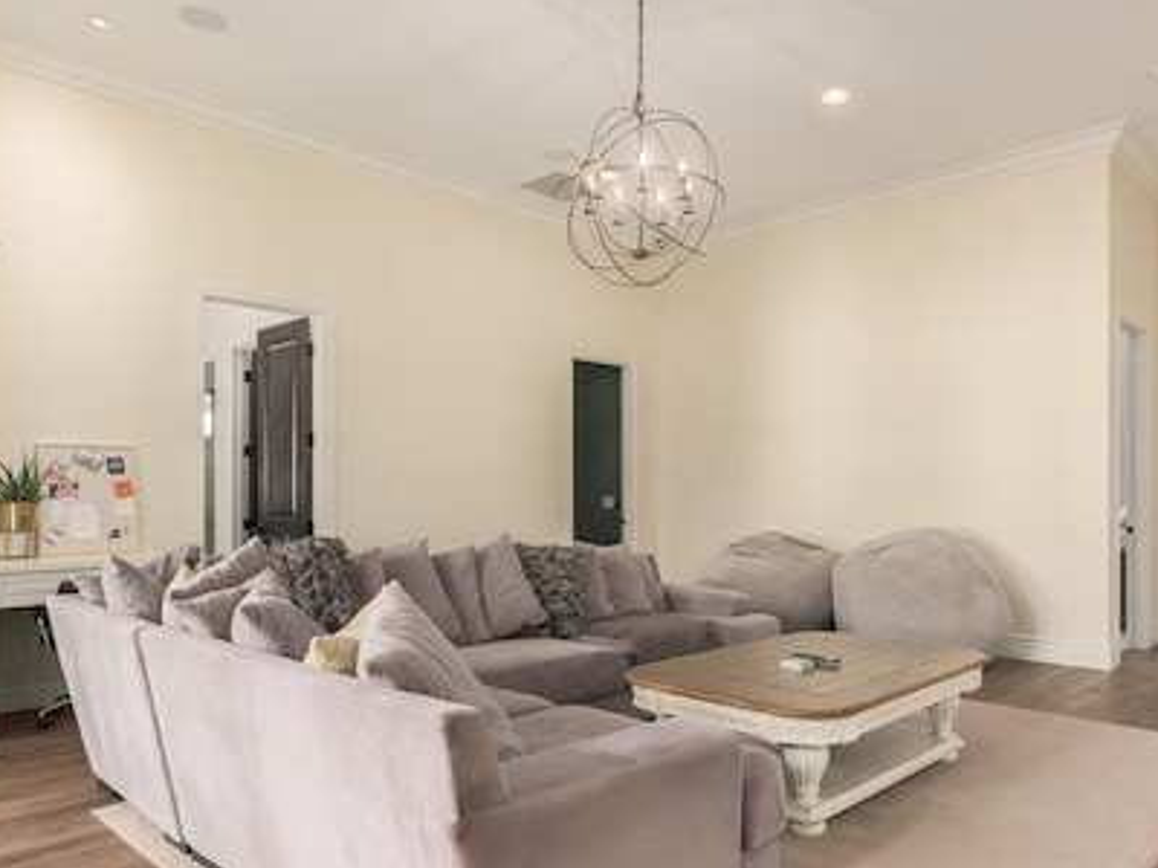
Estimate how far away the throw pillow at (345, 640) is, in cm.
218.2
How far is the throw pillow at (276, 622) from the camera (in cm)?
245.9
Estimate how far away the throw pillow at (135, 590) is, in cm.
322.5
